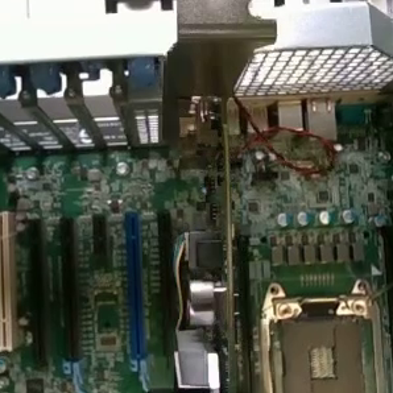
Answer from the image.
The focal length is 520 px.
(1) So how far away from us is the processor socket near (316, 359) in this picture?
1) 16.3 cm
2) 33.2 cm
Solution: 2
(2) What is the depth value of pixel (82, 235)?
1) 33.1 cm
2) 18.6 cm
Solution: 1
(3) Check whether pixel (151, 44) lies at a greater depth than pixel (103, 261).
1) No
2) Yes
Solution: 1
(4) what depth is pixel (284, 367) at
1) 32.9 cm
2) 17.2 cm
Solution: 1
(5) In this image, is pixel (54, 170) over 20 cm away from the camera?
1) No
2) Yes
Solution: 2
